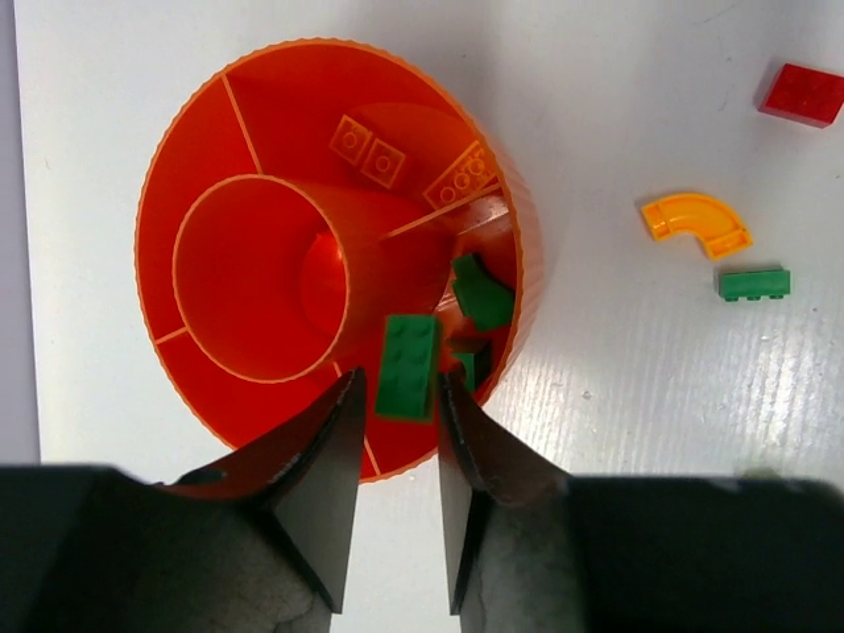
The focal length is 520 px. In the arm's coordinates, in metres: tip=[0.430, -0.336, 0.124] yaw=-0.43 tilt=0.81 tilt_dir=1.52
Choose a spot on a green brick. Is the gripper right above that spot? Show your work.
Green brick: pixel (406, 368)
Where the gripper would land: (399, 381)
Error right in the picture ~ 0.001 m
Error up in the picture ~ 0.004 m
Picture right, in the arm's axes = (cos(yaw), sin(yaw)) = (cos(-0.43), sin(-0.43)) = (0.909, -0.417)
Picture up, in the arm's axes = (-sin(yaw), cos(yaw)) = (0.417, 0.909)
Move = error right * picture right + error up * picture up = 0.001 * (0.909, -0.417) + 0.004 * (0.417, 0.909) = (0.003, 0.003) m
Target = tip + move = (0.430, -0.336) + (0.003, 0.003) = (0.433, -0.333) m
Length of the move = sqrt(0.003**2 + 0.003**2) = 0.004 m
Lined up (within 0.02 m)? 0.004 < 0.02, so yes
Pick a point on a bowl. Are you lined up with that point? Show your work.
Bowl: pixel (199, 107)
Where the gripper would land: (399, 381)
Error right in the picture ~ -0.083 m
Error up in the picture ~ 0.086 m
Picture right, in the arm's axes = (cos(yaw), sin(yaw)) = (cos(-0.43), sin(-0.43)) = (0.909, -0.417)
Picture up, in the arm's axes = (-sin(yaw), cos(yaw)) = (0.417, 0.909)
Move = error right * picture right + error up * picture up = -0.083 * (0.909, -0.417) + 0.086 * (0.417, 0.909) = (-0.040, 0.113) m
Target = tip + move = (0.430, -0.336) + (-0.040, 0.113) = (0.390, -0.223) m
Length of the move = sqrt((-0.040)**2 + 0.113**2) = 0.120 m
Lined up (within 0.02 m)? 0.120 >= 0.02, so no
